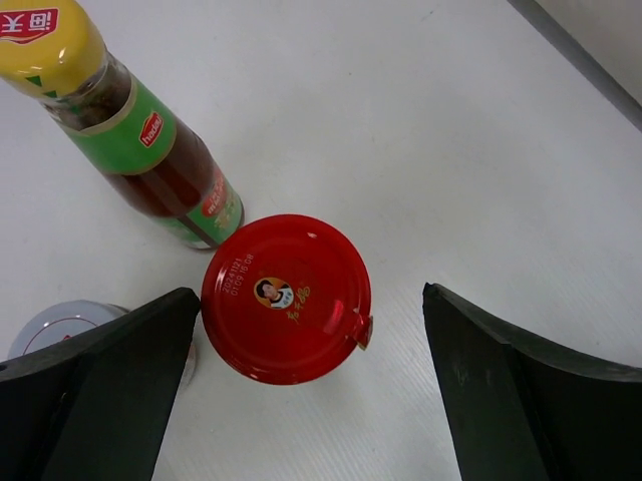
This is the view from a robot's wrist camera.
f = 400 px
Is the yellow-capped bottle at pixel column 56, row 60 positioned to the left or right of the gripper in this frame?
left

7.4 cm forward along the gripper axis — would that still leave it short of the yellow-capped bottle? Return a boolean.
false

